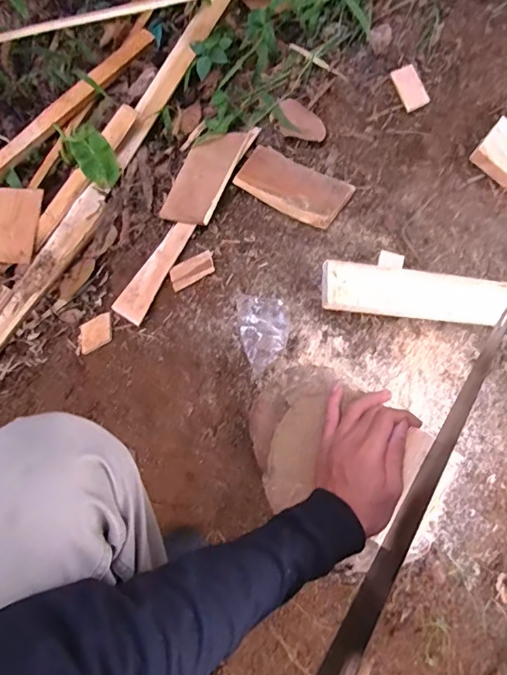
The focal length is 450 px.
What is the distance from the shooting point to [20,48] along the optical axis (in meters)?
1.011

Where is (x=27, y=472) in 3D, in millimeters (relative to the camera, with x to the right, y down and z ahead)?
(-143, 86, 292)

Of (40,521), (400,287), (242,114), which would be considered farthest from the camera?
(242,114)

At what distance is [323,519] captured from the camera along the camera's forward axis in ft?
1.321

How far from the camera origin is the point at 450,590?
26.47 inches

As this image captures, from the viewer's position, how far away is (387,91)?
725 mm

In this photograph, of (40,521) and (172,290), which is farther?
(172,290)

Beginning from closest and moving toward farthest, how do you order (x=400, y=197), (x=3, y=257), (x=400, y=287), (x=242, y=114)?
(x=400, y=287) < (x=400, y=197) < (x=242, y=114) < (x=3, y=257)

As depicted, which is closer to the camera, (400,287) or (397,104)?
(400,287)

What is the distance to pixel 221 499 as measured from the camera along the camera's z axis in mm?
644

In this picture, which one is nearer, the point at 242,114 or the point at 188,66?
the point at 242,114

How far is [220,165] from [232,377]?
364 mm

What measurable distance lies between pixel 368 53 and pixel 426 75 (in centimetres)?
10.4

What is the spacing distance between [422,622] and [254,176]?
73.3 cm

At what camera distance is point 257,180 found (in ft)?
2.454

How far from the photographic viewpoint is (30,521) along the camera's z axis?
286 millimetres

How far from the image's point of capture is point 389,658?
67.0 cm

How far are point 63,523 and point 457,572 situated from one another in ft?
1.968

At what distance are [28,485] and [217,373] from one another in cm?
38.2

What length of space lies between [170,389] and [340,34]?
0.656 m

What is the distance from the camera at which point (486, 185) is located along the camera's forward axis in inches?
27.10

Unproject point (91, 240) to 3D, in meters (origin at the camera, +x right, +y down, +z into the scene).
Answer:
(-0.300, -0.180, 0.846)

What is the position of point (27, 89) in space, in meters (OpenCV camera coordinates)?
(-0.508, -0.558, 1.025)
